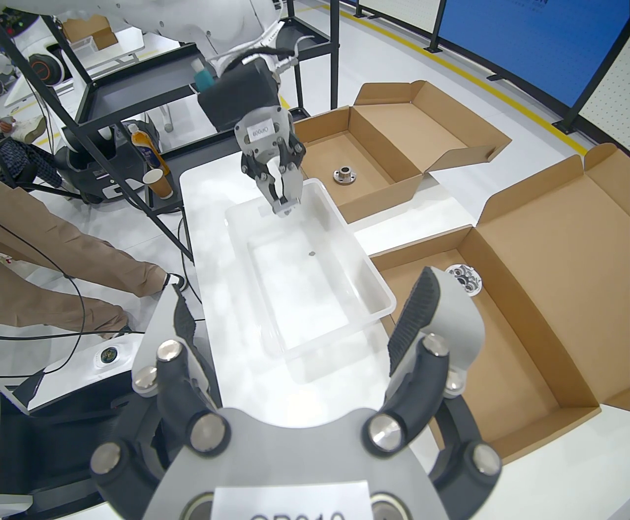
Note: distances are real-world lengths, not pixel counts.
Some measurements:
### Next, the distance between pixel (488, 38) and pixel (263, 78). Answer in a sentence.
The direct distance between pixel (488, 38) and pixel (263, 78) works out to 94.9 inches.

### Are the camera and pixel (440, 479) less than 1.3 inches apart?
no

### Depth reading at pixel (513, 169)? Tell me briefly.
Pixel (513, 169) appears at a camera distance of 50.5 inches.

### Q: distance between pixel (460, 348) and pixel (440, 479)? Tell me briefly.
Pixel (460, 348) and pixel (440, 479) sit about 1.5 inches from each other.

### Range to pixel (345, 244)? Tell me briefly.
The camera sees pixel (345, 244) at a depth of 16.8 inches.

### What's farther from the viewpoint: pixel (263, 78) or pixel (489, 84)? Answer in a sentence.
Of pixel (263, 78) and pixel (489, 84), the more distant from the viewpoint is pixel (489, 84).

